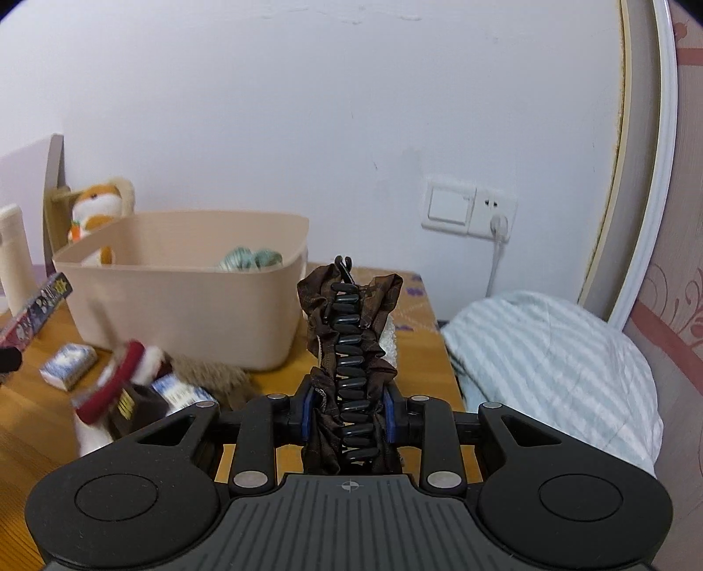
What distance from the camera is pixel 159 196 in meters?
0.530

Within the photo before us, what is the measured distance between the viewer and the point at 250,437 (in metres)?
0.073

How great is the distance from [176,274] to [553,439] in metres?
0.270

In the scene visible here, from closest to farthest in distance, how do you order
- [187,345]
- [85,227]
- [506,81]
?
[187,345], [85,227], [506,81]

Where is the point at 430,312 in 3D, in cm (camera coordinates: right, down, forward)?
(11.7, 0.5, 46.9)

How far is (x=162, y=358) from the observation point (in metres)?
0.281

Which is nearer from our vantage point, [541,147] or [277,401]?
[277,401]

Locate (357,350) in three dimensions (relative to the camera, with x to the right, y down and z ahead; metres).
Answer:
(0.003, 0.017, 0.133)

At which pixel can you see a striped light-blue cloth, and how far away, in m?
(552, 372), 0.332 m

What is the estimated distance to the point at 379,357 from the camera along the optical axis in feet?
0.442

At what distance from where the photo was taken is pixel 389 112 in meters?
0.460

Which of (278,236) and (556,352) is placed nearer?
(556,352)

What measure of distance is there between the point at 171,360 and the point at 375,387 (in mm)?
259

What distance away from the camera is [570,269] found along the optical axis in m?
0.573

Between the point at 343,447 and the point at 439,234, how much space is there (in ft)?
1.679

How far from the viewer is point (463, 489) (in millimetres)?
55

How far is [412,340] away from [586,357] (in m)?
0.221

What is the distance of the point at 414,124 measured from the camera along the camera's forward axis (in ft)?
1.535

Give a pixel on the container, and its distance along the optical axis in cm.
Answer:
(185, 298), 25.9 cm
